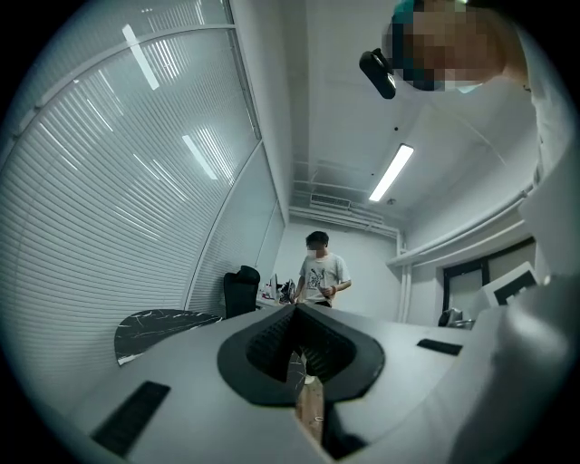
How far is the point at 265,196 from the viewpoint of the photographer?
1753 mm

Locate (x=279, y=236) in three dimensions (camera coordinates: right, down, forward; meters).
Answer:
(-0.223, 0.088, 2.891)

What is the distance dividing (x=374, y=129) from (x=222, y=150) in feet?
7.050

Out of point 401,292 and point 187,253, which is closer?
point 187,253

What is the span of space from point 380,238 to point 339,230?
1.133m

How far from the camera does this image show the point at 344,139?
1.896 metres

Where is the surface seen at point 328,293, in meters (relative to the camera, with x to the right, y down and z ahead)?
(0.373, 0.587, 1.240)

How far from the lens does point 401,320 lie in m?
2.118

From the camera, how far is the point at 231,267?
1.296 meters

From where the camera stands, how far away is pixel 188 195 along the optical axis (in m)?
0.673

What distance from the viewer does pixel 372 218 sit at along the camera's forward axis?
286.7 centimetres

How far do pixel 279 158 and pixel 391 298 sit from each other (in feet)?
12.170

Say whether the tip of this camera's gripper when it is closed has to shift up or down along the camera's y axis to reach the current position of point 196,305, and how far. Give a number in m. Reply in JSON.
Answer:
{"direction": "down", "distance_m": 0.498}

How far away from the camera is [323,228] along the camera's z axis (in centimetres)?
332.5

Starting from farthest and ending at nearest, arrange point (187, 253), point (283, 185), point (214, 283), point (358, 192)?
point (358, 192) → point (283, 185) → point (214, 283) → point (187, 253)

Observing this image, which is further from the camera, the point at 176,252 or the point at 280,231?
the point at 280,231

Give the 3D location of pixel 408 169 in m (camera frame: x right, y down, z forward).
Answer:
(2.058, -1.099, 1.821)

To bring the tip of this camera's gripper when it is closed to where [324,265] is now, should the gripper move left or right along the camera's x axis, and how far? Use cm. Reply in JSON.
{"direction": "right", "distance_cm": 37.6}

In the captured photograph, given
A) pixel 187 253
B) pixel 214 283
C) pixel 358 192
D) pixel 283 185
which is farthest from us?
pixel 358 192

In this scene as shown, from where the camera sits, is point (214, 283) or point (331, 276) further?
point (331, 276)

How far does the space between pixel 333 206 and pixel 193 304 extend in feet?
9.321

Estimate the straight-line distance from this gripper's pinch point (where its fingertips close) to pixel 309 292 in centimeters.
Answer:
148.5

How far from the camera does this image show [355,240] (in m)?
3.177

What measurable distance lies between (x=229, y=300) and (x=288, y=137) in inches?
95.68

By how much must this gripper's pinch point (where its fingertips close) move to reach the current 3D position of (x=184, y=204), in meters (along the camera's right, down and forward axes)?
(-0.606, -0.215, 0.546)

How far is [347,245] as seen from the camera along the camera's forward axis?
3.134m

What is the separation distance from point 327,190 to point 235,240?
8.258ft
